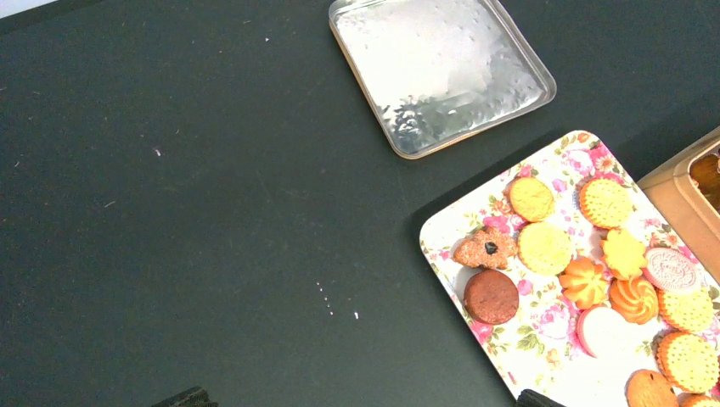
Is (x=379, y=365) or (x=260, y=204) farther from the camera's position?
(x=260, y=204)

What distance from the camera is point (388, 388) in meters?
0.292

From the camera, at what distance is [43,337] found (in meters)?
0.281

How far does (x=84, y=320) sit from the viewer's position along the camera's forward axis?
0.286 m

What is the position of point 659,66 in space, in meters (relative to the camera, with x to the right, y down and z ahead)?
(0.328, -0.155, 0.404)

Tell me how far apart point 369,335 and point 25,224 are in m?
0.298

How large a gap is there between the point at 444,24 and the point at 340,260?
27.2 cm

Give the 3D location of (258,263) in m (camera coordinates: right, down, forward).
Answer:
(-0.087, 0.048, 0.310)

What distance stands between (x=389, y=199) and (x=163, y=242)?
0.643 feet

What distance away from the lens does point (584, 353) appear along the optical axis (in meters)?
0.309

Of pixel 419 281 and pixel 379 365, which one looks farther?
pixel 419 281

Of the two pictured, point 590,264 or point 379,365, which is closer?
point 379,365

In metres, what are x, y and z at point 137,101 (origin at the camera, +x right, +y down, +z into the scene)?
(-0.209, -0.098, 0.340)

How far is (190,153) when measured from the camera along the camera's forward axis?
330mm

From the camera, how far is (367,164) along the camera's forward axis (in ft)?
1.122

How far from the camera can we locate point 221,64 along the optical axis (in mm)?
357

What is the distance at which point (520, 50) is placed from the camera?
15.24 inches

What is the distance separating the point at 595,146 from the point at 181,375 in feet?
1.368

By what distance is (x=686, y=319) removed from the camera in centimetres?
31.4

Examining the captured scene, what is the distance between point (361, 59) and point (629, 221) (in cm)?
30.1

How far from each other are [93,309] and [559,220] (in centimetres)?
40.3
